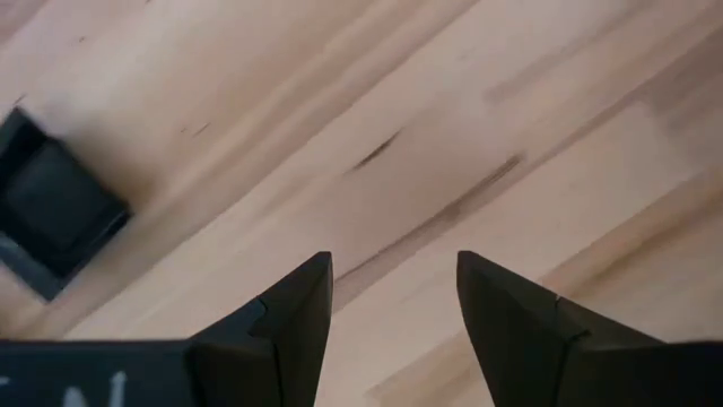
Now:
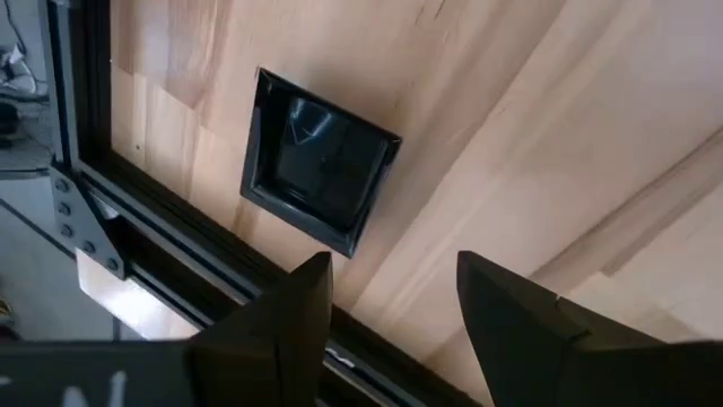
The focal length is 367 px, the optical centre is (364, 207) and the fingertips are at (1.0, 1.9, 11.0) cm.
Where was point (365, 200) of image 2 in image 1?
[90, 251]
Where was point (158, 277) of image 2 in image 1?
out of view
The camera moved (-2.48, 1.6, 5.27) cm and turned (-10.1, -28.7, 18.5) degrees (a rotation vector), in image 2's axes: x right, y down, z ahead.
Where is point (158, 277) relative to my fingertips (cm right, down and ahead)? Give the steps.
In image 1: out of view, so can't triangulate
Depth ≈ 24.4 cm
Right of the camera = (x - centre x) · depth / focal length = (158 - 364) · 24.4 / 367 = -13.7 cm
Down from the camera = (y - centre y) · depth / focal length = (277 - 207) · 24.4 / 367 = 4.7 cm
From the fingertips = (right, down, depth) - fingertips = (-13.7, 4.7, 24.4) - (1.0, 1.9, 11.0) = (-14.7, 2.8, 13.4) cm
If I closed now, would that point be between the fingertips? no
